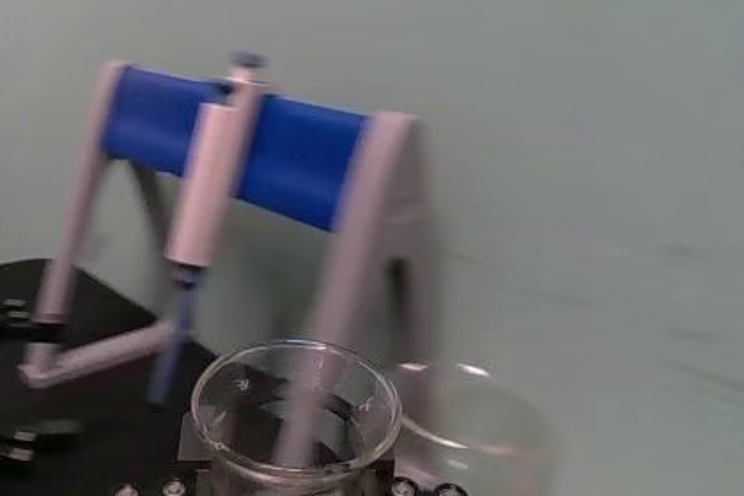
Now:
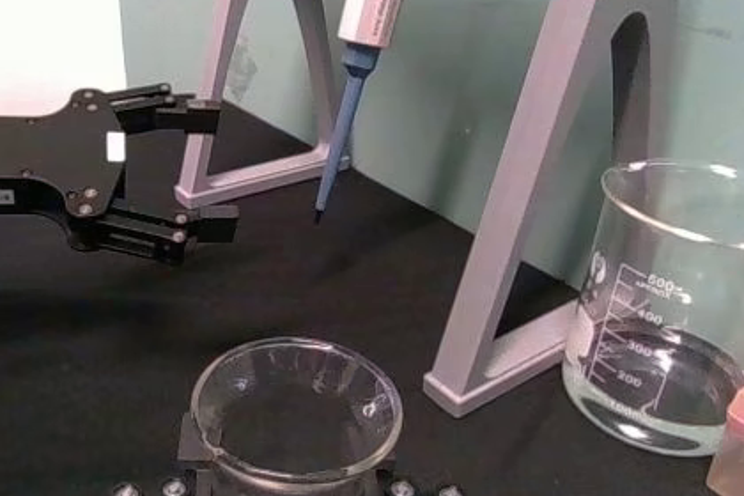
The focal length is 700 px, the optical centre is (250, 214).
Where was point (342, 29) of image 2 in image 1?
[171, 251]
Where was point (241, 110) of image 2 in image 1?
[93, 278]
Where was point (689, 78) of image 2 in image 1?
[451, 291]
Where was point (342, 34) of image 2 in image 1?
[171, 255]
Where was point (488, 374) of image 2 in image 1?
out of view
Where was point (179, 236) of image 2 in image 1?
[26, 453]
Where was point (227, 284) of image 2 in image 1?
[73, 471]
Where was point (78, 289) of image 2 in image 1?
out of view
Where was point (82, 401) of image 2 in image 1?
out of view
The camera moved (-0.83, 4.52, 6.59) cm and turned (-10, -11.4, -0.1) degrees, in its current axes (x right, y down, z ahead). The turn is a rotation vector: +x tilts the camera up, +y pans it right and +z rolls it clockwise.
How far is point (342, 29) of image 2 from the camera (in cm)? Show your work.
Match in image 1: (171, 251)
Lens distortion: small
Without the rotation = (171, 251) rotated by (10, 11.4, 0.1) degrees = (311, 128)
Shift in y = 128 - 29 = 99 px
Pixels from centre = 128 - 214 = -86 px
Depth = (focal length * move down - pixels from centre * move ahead) / shift = (700 * 4.52 - (-86) * 6.59) / 99 = (3164 - (-566.74)) / 99 = 3730.74 / 99 = 37.7 cm
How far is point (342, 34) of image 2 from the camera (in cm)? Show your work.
Match in image 1: (171, 255)
Lens distortion: small
Without the rotation = (171, 255) rotated by (10, 11.4, 0.1) degrees = (311, 132)
Shift in y = 132 - 34 = 98 px
Pixels from centre = 132 - 214 = -82 px
Depth = (focal length * move down - pixels from centre * move ahead) / shift = (700 * 4.52 - (-82) * 6.59) / 98 = (3164 - (-540.38)) / 98 = 3704.38 / 98 = 37.8 cm
